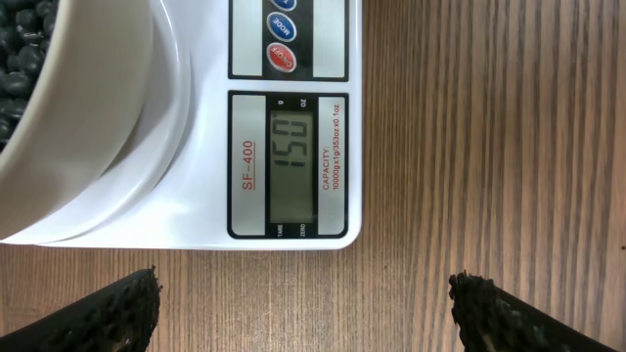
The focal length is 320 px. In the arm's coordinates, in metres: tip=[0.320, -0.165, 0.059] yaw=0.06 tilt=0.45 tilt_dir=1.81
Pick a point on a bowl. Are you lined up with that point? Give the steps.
Bowl: at (88, 98)
Spot straight below the gripper: (321, 247)
Offset right in the image ≈ -0.054 m
Offset up in the image ≈ 0.053 m
Image right, in the arm's axes = (cos(yaw), sin(yaw)) = (cos(0.06), sin(0.06)) = (0.998, 0.060)
Image up, in the arm's axes = (-sin(yaw), cos(yaw)) = (-0.060, 0.998)
Move = offset right × image right + offset up × image up = -0.054 × (0.998, 0.060) + 0.053 × (-0.060, 0.998) = (-0.057, 0.050) m
New position = tip + move = (0.320, -0.165) + (-0.057, 0.050) = (0.263, -0.115) m
Length of the move = √((-0.057)² + 0.050²) = 0.076 m
Lined up (within 0.02 m)? 0.076 ≥ 0.02, so no
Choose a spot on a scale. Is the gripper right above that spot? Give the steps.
Scale: at (233, 175)
Spot straight below the gripper: (321, 247)
Offset right in the image ≈ -0.041 m
Offset up in the image ≈ 0.034 m
Image right, in the arm's axes = (cos(yaw), sin(yaw)) = (cos(0.06), sin(0.06)) = (0.998, 0.060)
Image up, in the arm's axes = (-sin(yaw), cos(yaw)) = (-0.060, 0.998)
Move = offset right × image right + offset up × image up = -0.041 × (0.998, 0.060) + 0.034 × (-0.060, 0.998) = (-0.043, 0.031) m
New position = tip + move = (0.320, -0.165) + (-0.043, 0.031) = (0.277, -0.134) m
Length of the move = √((-0.043)² + 0.031²) = 0.053 m
Lined up (within 0.02 m)? 0.053 ≥ 0.02, so no
